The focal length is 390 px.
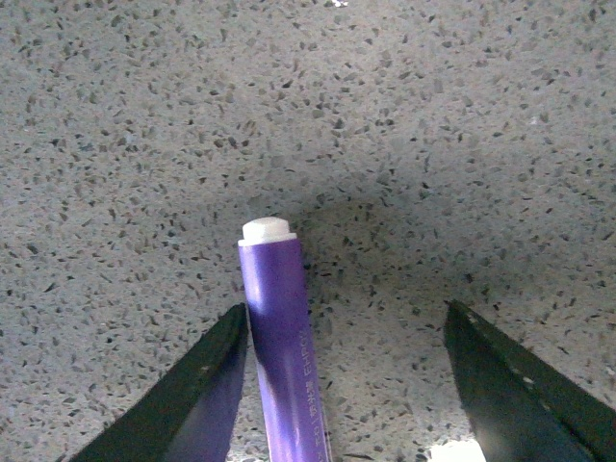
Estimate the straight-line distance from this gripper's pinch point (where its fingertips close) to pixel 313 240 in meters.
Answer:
0.022

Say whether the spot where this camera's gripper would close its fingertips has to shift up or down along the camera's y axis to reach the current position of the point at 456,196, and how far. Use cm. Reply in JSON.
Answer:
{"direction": "up", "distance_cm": 3.2}

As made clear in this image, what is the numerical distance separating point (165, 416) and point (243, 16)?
0.329ft

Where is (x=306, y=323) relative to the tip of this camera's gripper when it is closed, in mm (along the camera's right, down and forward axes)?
(-9, 2, -1)

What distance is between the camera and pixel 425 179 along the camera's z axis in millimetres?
105

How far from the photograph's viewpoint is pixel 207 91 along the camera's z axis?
0.350 ft

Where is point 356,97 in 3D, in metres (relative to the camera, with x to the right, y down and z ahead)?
(0.013, -0.038, 0.105)

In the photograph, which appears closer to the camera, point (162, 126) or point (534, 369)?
point (534, 369)

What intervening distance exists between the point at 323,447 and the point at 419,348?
3.7cm

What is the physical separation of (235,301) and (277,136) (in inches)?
1.90

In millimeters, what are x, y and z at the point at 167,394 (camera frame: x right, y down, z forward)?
(-24, 27, 66)

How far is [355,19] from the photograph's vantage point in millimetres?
104

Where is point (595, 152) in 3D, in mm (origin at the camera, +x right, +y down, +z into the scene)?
(78, -23, 103)

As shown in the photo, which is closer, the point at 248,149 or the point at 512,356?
the point at 512,356

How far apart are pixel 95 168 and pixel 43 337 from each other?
5.4 cm

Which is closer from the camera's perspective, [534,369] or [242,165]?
[534,369]

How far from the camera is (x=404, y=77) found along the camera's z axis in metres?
0.104

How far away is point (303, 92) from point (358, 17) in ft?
0.082

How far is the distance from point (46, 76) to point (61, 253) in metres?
0.051

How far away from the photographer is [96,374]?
11.5 cm

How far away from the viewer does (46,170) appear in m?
0.111

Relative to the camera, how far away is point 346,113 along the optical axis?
10.5cm

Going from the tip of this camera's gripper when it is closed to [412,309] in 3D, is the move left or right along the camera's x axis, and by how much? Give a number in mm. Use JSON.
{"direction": "right", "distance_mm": 20}

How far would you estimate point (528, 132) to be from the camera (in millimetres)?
104

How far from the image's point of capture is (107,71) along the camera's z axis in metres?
0.108
